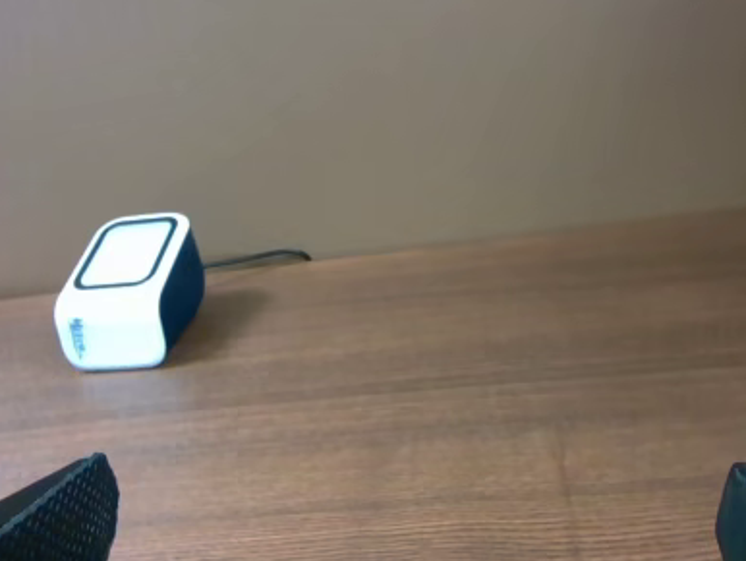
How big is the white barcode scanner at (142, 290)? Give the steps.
Actual size ≈ 11.3 cm
Edges: (59, 296), (203, 287)
Apparent size = sqrt((203 - 59)^2 + (296 - 287)^2) = 144 px
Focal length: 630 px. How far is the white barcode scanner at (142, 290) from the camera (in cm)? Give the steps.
Depth = focal length * actual size / apparent size = 630 * 11.3 / 144 = 49.4 cm
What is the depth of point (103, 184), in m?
0.62
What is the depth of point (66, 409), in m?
0.46
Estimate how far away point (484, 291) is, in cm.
53.8
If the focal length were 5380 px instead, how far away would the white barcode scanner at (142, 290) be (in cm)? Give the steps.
Depth = focal length * actual size / apparent size = 5380 * 11.3 / 144 = 422.2 cm
